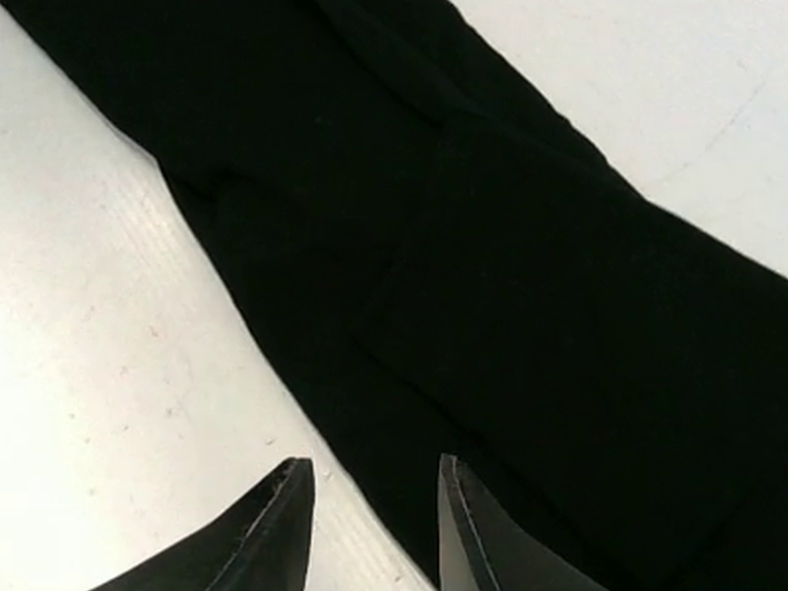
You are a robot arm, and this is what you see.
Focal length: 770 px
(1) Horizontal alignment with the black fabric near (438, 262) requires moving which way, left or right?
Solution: Right.
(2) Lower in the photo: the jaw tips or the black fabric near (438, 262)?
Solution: The jaw tips.
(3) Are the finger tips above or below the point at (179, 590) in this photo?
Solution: Above.
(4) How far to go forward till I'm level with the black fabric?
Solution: Approx. 183 millimeters.
